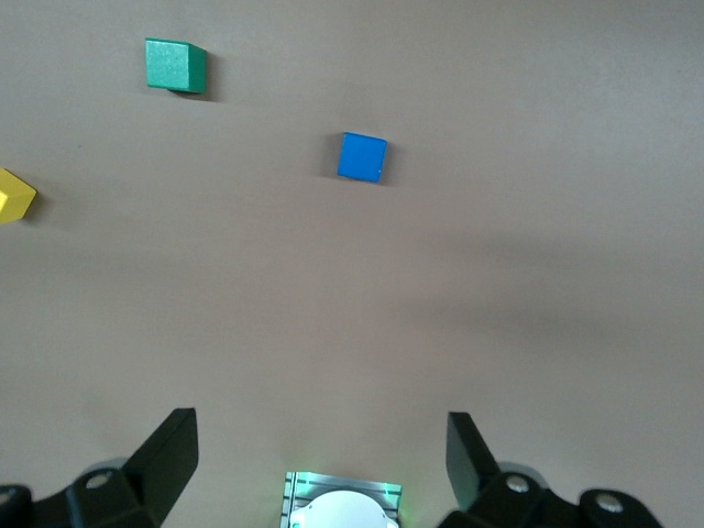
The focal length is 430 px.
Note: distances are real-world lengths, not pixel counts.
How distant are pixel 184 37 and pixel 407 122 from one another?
285 mm

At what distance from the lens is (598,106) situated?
519 millimetres

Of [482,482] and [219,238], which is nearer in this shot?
[482,482]

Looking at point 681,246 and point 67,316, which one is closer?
point 681,246

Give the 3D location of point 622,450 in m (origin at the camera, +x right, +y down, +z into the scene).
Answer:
(0.435, 0.301, 0.686)

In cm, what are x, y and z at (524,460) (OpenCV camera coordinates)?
(27.9, 32.1, 69.6)

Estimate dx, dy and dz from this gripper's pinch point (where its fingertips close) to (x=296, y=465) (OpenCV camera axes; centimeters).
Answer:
(-8.7, 27.5, 54.4)

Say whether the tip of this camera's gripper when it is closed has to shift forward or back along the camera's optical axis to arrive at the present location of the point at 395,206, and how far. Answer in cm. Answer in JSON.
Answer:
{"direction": "forward", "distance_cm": 40.0}

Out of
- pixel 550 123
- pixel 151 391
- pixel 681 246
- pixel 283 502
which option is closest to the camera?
pixel 550 123

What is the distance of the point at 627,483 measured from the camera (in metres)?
0.708

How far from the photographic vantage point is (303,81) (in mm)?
516

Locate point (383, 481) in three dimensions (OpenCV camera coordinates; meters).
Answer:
(0.048, 0.364, 0.715)

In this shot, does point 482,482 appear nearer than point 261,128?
Yes

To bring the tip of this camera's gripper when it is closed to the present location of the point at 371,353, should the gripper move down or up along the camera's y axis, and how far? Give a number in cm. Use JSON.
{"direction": "down", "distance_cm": 7.1}

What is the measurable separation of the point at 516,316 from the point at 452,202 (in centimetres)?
19.4

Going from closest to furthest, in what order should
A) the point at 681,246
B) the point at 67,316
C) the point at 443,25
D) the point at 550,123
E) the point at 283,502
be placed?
1. the point at 443,25
2. the point at 550,123
3. the point at 681,246
4. the point at 67,316
5. the point at 283,502

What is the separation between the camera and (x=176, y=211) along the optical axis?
57.0cm

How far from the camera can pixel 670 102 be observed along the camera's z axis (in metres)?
0.516

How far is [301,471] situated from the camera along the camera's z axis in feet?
2.333

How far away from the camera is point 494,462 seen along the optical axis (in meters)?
0.115

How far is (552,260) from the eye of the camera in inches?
22.99

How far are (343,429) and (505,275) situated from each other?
34.9 cm

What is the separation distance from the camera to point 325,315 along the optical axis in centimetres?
61.6

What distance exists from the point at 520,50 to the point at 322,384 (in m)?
0.526

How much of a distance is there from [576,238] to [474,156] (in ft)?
0.599

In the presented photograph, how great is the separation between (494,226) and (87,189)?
21.48 inches

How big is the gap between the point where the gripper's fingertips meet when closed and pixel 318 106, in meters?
0.444
